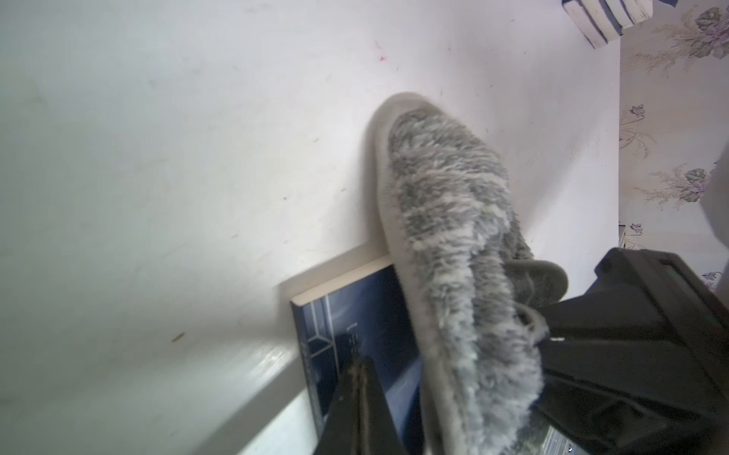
<question>Of the point at (x=166, y=173) and the point at (x=391, y=402), which lies nearer to the camera?</question>
<answer>the point at (x=166, y=173)</answer>
<question>Estimate the real-world distance between the point at (x=189, y=107) and the point at (x=496, y=187). (in centimetres)</question>
<answer>10.3 cm</answer>
<question>The point at (x=533, y=266) — depth (centimetres)?</question>
<answer>12.2 cm</answer>
<question>Report the point-to-point distance between the point at (x=469, y=179) and the point at (x=533, y=266). (in centimetres)</question>
<answer>6.1 cm</answer>
